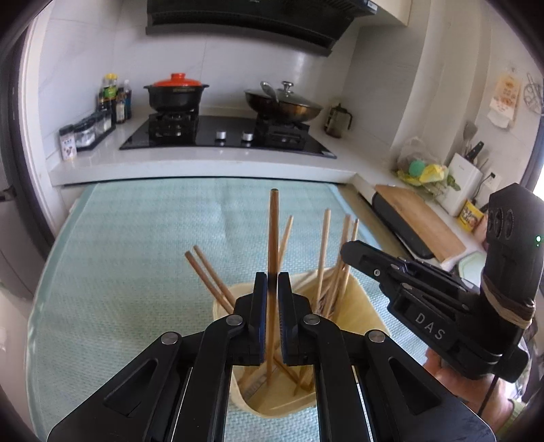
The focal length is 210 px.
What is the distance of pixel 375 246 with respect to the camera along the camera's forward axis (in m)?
0.49

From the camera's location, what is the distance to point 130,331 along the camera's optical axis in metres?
0.23

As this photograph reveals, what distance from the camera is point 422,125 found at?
70.0cm

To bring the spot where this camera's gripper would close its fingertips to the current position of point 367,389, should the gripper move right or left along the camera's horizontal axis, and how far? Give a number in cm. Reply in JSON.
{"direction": "right", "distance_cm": 3.4}

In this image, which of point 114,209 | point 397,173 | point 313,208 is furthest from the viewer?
point 397,173

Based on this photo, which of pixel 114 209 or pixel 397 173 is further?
pixel 397 173

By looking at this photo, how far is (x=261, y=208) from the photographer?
1.674ft

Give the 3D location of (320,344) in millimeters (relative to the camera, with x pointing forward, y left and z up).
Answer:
(64, -18, -42)

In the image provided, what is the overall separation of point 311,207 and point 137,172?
0.49 m

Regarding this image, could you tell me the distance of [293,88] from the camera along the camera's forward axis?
37.47 inches

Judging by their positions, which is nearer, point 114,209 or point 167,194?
point 114,209

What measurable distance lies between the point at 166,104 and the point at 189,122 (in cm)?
11.5

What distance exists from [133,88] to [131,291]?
3.244 feet

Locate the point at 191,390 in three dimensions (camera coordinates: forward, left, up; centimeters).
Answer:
(4.4, 2.3, -4.8)

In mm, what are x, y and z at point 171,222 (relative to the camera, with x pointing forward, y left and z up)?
(411, 208, 6)

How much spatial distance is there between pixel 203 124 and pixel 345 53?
905mm

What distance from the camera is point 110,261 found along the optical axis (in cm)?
29.9

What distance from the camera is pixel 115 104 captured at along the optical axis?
2.074 feet

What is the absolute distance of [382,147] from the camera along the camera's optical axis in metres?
0.80

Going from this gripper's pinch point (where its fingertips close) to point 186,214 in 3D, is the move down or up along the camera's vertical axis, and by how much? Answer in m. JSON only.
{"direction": "up", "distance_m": 0.060}

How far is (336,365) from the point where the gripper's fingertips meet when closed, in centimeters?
8.0

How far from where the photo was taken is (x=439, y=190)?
0.67 metres

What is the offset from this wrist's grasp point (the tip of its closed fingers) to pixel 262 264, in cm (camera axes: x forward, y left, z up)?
(25.1, 1.4, -3.7)

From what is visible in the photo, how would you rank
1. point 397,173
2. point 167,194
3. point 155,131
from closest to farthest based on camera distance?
point 167,194 < point 155,131 < point 397,173

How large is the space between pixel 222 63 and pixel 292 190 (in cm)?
76.1

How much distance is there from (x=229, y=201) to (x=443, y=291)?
1.519 ft
